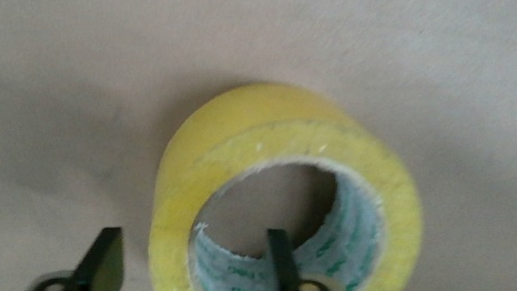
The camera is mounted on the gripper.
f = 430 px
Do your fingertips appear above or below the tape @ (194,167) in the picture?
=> below
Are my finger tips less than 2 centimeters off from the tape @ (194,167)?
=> no
